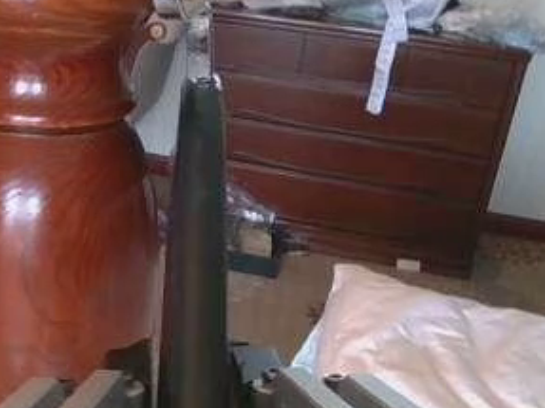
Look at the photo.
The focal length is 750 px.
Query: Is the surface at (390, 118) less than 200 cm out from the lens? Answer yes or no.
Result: no
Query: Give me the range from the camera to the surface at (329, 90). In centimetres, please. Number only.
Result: 283.6
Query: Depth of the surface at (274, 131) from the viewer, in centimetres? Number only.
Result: 291.5
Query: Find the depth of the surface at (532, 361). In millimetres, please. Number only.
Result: 1365
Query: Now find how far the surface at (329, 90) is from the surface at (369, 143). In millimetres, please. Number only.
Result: 253
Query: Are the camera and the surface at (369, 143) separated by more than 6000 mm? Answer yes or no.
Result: no
